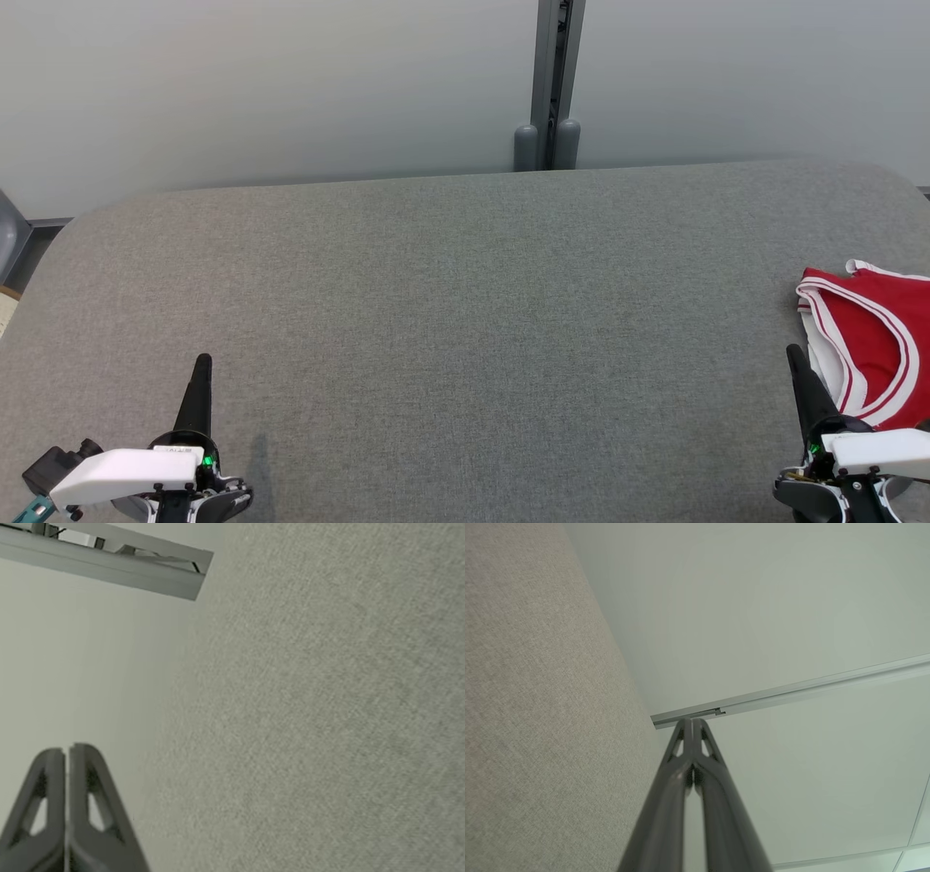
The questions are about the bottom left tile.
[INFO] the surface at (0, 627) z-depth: 668 mm
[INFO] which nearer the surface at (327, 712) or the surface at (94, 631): the surface at (327, 712)
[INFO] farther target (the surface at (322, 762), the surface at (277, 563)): the surface at (277, 563)
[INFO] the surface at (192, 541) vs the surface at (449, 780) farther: the surface at (192, 541)
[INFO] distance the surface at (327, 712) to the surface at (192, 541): 524 mm
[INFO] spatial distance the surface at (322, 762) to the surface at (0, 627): 565 mm
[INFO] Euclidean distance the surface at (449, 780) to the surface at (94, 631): 597 mm
